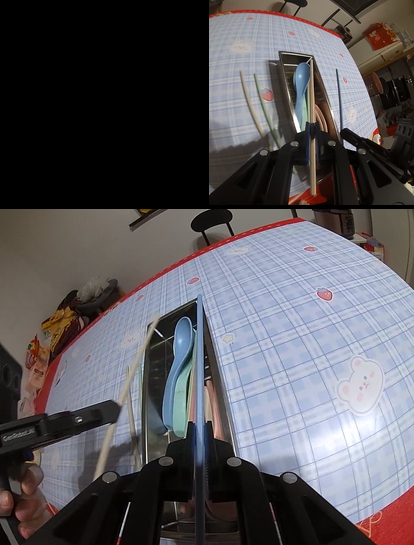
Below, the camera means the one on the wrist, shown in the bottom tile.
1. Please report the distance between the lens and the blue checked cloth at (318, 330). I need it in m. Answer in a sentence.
Measured from the camera, the blue checked cloth at (318, 330) is 0.186 metres away.
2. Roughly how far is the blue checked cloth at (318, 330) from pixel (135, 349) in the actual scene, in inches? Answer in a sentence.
The distance from the blue checked cloth at (318, 330) to pixel (135, 349) is 12.2 inches.
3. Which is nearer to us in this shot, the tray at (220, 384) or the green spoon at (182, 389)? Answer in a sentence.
Comparing how far the tray at (220, 384) and the green spoon at (182, 389) are from the camera, the nearer is the tray.
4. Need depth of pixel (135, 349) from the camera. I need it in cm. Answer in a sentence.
From where the picture was taken, pixel (135, 349) is about 33.1 centimetres away.
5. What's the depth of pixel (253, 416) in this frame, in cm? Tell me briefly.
From the lens, pixel (253, 416) is about 17.8 centimetres away.
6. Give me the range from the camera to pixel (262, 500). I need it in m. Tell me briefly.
The camera is separated from pixel (262, 500) by 0.055 metres.
